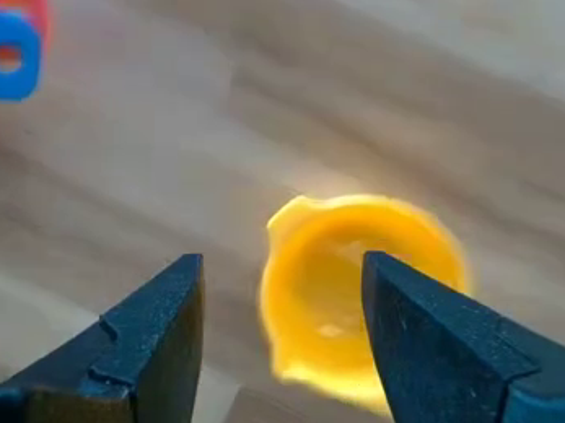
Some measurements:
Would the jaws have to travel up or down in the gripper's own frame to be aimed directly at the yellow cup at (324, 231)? down
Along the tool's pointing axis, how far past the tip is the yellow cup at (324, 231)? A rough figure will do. 9 cm
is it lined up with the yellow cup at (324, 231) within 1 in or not no
